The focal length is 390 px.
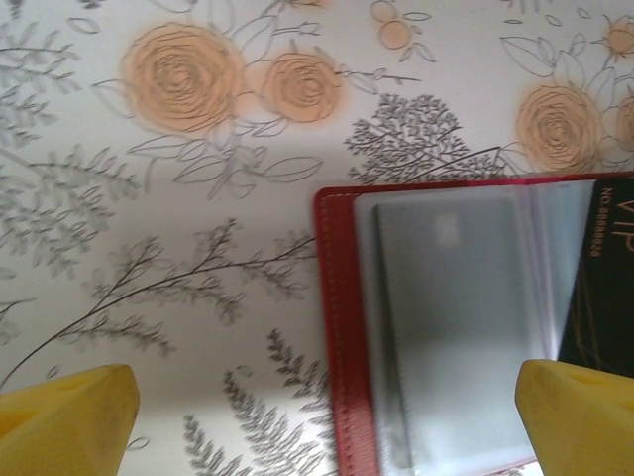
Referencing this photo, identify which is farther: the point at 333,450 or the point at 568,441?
the point at 333,450

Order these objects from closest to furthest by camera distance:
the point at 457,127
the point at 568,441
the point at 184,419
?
the point at 568,441 → the point at 184,419 → the point at 457,127

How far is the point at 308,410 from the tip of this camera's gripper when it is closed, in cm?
4.4

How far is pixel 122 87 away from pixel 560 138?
0.167 metres

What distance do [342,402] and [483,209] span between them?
0.290 ft

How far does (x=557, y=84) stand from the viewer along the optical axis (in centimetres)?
15.8

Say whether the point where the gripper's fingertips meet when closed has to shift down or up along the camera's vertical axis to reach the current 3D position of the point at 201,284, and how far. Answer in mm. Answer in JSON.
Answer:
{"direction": "up", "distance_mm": 19}

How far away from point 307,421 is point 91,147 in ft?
0.380

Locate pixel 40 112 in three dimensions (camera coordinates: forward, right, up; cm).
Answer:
(12.4, -9.1, 4.1)

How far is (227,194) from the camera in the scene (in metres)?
0.132

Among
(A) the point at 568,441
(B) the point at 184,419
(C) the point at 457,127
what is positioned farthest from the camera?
(C) the point at 457,127

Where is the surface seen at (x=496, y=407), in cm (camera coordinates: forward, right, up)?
(14.2, 6.5, -6.2)

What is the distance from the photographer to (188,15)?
0.134 m

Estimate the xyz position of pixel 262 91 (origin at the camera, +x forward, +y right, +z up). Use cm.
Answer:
(13.7, -2.1, 5.2)

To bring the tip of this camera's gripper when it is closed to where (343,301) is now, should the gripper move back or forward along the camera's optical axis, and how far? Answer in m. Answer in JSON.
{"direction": "forward", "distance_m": 0.041}

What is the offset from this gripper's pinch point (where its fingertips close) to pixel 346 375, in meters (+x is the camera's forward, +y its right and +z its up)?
(0.040, 0.007, -0.013)

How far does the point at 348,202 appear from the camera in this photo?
138 mm

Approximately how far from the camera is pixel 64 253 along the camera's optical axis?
121 millimetres

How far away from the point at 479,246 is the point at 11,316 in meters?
0.160

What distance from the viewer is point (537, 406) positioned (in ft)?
0.284

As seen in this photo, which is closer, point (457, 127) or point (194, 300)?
point (194, 300)

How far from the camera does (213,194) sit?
0.131m

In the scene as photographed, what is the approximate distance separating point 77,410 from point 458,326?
0.119m

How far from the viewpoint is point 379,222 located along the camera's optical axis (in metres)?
0.140

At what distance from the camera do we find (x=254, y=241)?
0.132m
